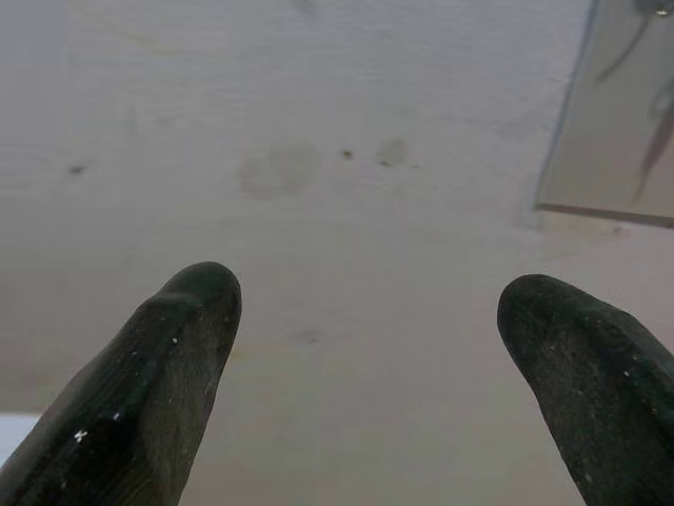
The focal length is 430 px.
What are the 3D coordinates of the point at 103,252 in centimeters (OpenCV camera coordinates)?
(-22.8, 0.1, 40.9)

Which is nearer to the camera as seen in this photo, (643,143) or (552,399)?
(552,399)

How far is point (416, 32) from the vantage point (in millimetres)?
351

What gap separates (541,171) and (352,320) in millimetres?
232

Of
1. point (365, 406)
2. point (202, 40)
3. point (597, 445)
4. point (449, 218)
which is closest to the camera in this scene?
point (597, 445)

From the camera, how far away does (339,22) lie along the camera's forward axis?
34.5cm

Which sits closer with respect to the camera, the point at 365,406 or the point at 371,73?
the point at 371,73

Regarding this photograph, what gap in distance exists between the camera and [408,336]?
0.456 metres

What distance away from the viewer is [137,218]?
39.8 centimetres

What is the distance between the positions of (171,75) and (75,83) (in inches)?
3.14

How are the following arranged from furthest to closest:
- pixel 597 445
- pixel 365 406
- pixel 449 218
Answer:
pixel 365 406, pixel 449 218, pixel 597 445

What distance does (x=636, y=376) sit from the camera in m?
0.063

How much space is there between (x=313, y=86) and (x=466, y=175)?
6.22 inches

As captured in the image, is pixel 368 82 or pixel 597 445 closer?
pixel 597 445

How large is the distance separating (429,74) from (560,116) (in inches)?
4.92

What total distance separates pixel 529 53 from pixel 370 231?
204 mm

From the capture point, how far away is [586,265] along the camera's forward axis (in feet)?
1.425

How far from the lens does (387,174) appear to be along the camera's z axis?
1.285 feet

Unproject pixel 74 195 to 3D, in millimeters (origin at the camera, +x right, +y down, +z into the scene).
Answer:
(-244, -51, 388)

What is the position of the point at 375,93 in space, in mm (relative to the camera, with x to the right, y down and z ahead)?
(28, -135, 366)

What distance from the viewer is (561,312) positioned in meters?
0.081

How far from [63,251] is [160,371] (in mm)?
418

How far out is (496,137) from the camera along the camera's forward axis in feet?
1.261
